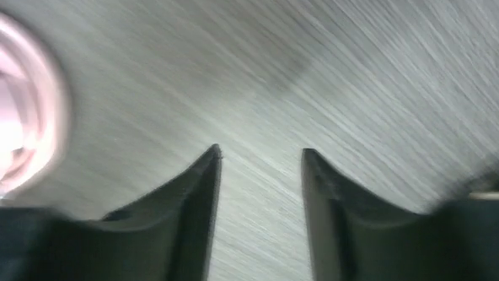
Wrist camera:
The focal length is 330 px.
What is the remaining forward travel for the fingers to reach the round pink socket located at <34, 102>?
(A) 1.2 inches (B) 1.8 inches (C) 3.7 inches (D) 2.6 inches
(A)

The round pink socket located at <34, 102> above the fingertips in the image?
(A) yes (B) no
(A)

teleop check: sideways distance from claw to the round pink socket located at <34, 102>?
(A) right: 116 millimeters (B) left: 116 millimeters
(B)

